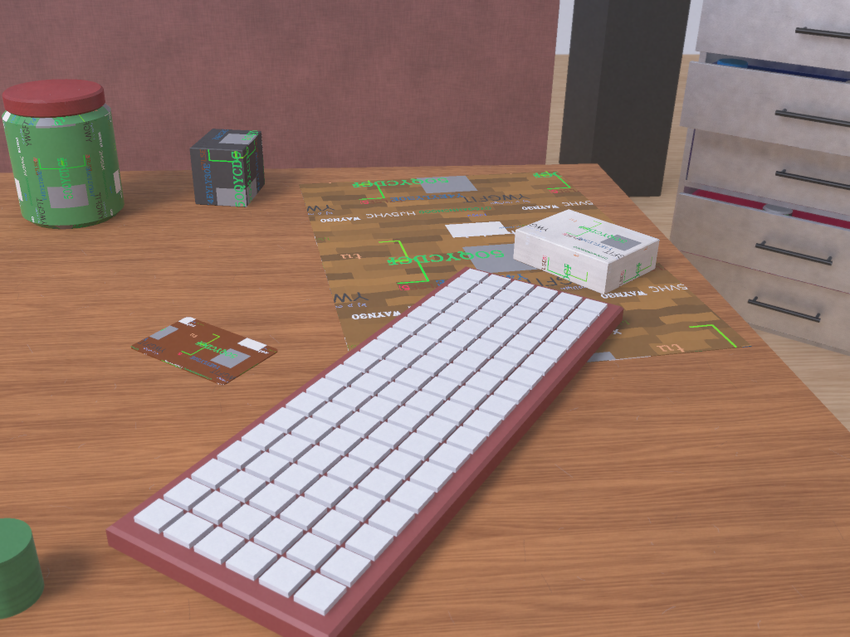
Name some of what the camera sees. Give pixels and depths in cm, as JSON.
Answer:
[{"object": "box", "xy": [586, 250], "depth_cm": 68.4}, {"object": "card", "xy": [205, 350], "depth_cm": 58.8}]

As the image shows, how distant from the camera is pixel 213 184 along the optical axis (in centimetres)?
82.2

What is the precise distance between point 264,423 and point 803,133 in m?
1.630

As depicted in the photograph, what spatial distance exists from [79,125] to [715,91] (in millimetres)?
1490

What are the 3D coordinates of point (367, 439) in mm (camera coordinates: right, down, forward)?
(-31, 65, 474)

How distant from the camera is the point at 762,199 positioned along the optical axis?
6.653 ft

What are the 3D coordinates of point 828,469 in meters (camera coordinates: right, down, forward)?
(0.225, 0.084, 0.488)

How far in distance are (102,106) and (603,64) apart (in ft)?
7.387

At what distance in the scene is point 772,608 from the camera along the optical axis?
396mm

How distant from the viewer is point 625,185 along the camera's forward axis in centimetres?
295.9

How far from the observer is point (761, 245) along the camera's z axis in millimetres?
1978

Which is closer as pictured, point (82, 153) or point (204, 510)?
point (204, 510)

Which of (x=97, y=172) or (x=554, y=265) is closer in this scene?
(x=554, y=265)

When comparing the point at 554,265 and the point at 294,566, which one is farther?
the point at 554,265

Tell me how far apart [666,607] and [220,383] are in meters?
0.298

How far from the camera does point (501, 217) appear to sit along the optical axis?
82.0cm

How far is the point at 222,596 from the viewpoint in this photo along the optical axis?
0.384m

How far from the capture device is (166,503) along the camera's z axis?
0.424 m
